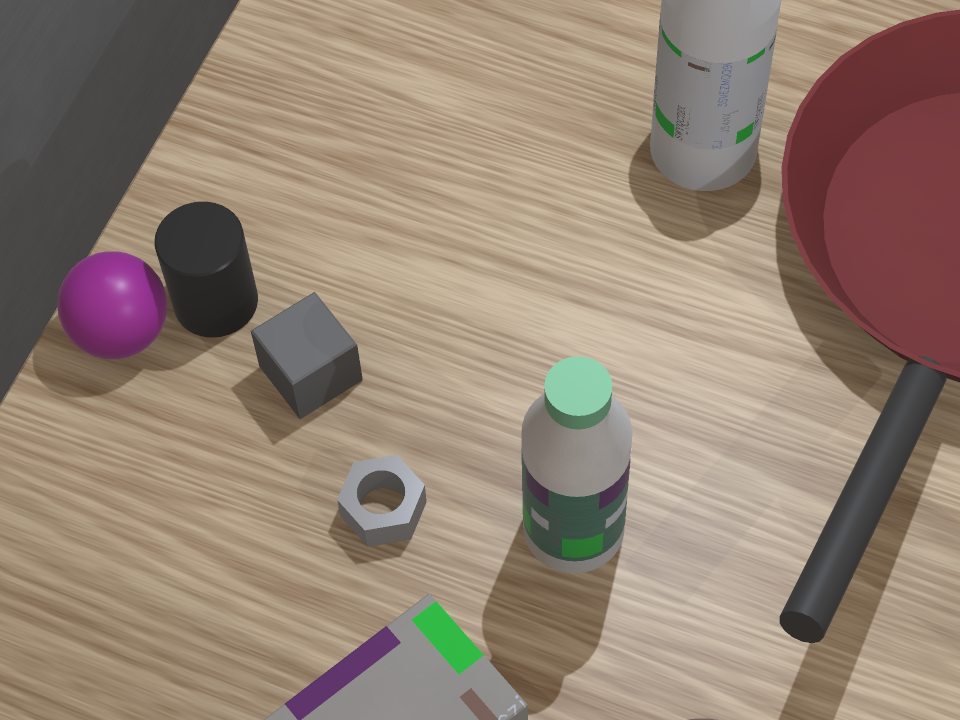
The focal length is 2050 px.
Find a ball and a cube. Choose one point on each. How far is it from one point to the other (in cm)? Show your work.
Ball: at (112, 305), depth ≈ 104.8 cm
Cube: at (307, 355), depth ≈ 104.6 cm
Difference in the image plane ≈ 10.3 cm
Depth difference = 104.8 − 104.6 = 0.2 cm
Total distance = √(difference in the image plane² + depth difference²) = √(10.3² + 0.2²) = 10.3 cm
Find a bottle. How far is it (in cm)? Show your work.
Pixel: (575, 468)
Edges: (522, 464), (629, 464)
Span in pixels = 629 − 522 = 107 px
Actual span ≈ 4.9 cm
Depth = focal length × actual span ÷ span in pixels = 2050 × 4.9 ÷ 107 = 93.9 cm
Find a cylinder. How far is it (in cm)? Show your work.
Pixel: (207, 268)
Edges: (190, 203), (223, 335)
Span in pixels = √((223 − 190)² + (335 − 203)²) = 136 px
Actual span ≈ 7.5 cm
Depth = focal length × actual span ÷ span in pixels = 2050 × 7.5 ÷ 136 = 113.1 cm
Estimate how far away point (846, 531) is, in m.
0.96
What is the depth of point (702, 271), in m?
1.11
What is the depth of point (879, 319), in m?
1.09
